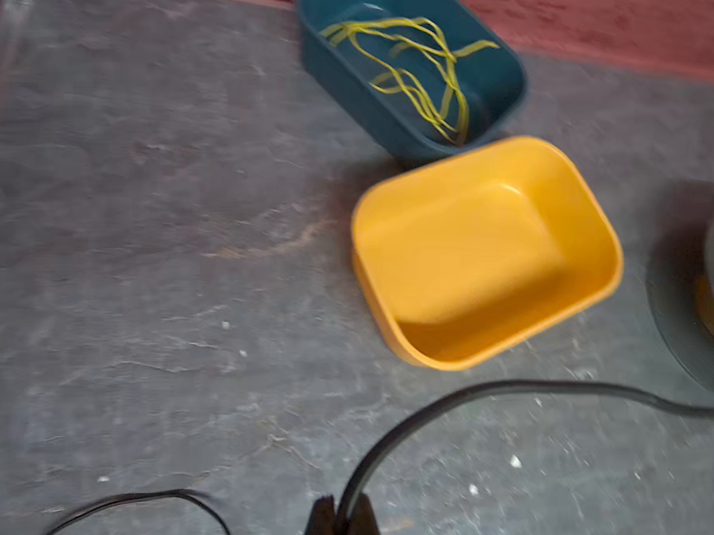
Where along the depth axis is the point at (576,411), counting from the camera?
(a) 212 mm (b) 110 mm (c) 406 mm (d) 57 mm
c
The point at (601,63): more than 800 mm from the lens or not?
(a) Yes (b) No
b
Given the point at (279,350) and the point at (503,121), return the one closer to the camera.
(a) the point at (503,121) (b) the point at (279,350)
b
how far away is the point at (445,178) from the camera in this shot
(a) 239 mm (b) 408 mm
b
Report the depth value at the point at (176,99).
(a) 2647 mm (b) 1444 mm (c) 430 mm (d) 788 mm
c
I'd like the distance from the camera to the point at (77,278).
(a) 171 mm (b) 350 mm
b
